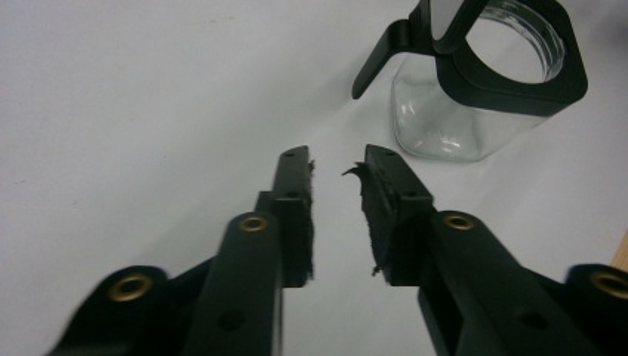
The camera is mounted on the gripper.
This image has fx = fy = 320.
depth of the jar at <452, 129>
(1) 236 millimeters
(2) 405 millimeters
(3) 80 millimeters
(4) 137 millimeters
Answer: (1) 236 millimeters
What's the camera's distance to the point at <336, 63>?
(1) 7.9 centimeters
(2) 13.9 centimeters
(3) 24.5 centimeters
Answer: (3) 24.5 centimeters
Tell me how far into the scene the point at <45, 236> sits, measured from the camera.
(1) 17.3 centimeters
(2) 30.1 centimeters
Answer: (1) 17.3 centimeters
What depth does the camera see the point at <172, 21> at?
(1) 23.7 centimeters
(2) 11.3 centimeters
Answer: (1) 23.7 centimeters
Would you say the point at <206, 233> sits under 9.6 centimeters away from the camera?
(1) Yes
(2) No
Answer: (2) No
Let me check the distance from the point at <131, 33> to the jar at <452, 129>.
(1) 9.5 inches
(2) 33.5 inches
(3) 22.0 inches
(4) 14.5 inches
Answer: (1) 9.5 inches
